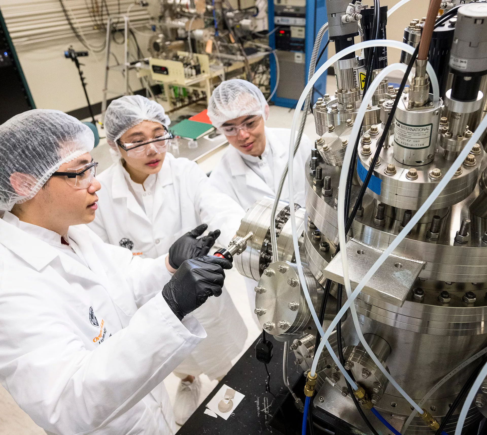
How far is the black nitrile glove at (x=194, y=283) from me, looking through this camera?
1. 1449 mm
2. 1021 mm
2.
How far is the white shoe at (x=186, y=400) from me, looking through this camera?
1. 1828 mm
2. 794 mm
3. 523 mm
4. 1205 mm
1.
How far is the silver cylinder module at (x=416, y=133) from me, looking through this camera?
1. 1148 mm
2. 660 mm
2.
How far is point (x=125, y=225) from me, looking through this camera?
1. 7131 mm
2. 1710 mm
3. 3492 mm
4. 838 mm
2.
